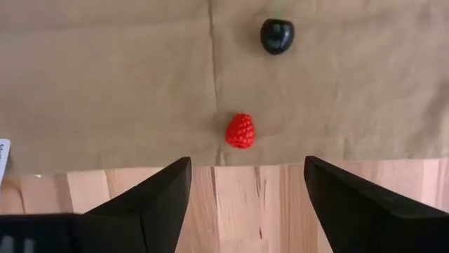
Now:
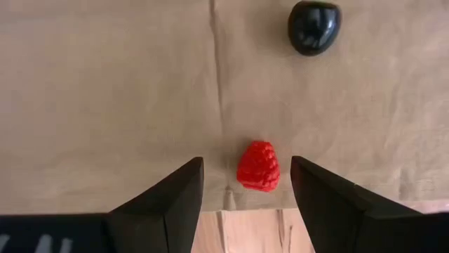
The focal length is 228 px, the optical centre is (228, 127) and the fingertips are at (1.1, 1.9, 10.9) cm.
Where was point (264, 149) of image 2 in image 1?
[245, 117]
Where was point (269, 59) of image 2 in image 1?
[248, 57]
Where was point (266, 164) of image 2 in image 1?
[246, 130]
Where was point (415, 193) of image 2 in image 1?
[354, 155]
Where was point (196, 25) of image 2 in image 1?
[198, 33]
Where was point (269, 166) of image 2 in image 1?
[248, 131]
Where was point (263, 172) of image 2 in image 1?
[244, 135]
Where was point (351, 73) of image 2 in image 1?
[305, 67]
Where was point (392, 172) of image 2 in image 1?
[338, 140]
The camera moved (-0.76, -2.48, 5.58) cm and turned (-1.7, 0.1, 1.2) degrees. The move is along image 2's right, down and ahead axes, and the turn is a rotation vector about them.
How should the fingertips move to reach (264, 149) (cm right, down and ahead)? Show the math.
Match in image 1: (245, 117)
Lens distortion: small
Without the rotation = (245, 117) rotated by (1.7, -0.1, -1.2) degrees = (244, 110)
Parallax in y = 110 - 149 = -39 px
Pixels from centre = 110 - 127 = -17 px
Depth = (focal length * move down - pixels from centre * move ahead) / parallax = (228 * (-2.48) - (-17) * 5.58) / (-39) = (-565.44 - (-94.86)) / (-39) = -470.58 / (-39) = 12.1 cm
Right of the camera = (x - centre x) * depth / focal length = (264 - 228) * 12.1 / 228 = 1.9 cm
Down from the camera = (y - centre y) * depth / focal length = (149 - 127) * 12.1 / 228 = 1.2 cm
From the fingertips = (right, down, depth) - fingertips = (1.9, 1.2, 12.1) - (1.1, 1.9, 10.9) = (0.8, -0.7, 1.2) cm
Between the fingers? maybe
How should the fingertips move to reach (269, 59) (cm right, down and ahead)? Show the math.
Match in image 1: (248, 57)
Lens distortion: small
Without the rotation = (248, 57) rotated by (1.7, -0.1, -1.2) degrees = (246, 49)
Parallax in x = 246 - 269 = -23 px
Pixels from centre = 246 - 228 = 18 px
Depth = (focal length * move right - pixels from centre * move ahead) / parallax = (228 * (-0.76) - 18 * 5.58) / (-23) = (-173.28 - 100.44) / (-23) = -273.72 / (-23) = 11.9 cm
Right of the camera = (x - centre x) * depth / focal length = (269 - 228) * 11.9 / 228 = 2.1 cm
Down from the camera = (y - centre y) * depth / focal length = (59 - 127) * 11.9 / 228 = -3.5 cm
From the fingertips = (right, down, depth) - fingertips = (2.1, -3.5, 11.9) - (1.1, 1.9, 10.9) = (1.0, -5.4, 1.0) cm
Between the fingers? no
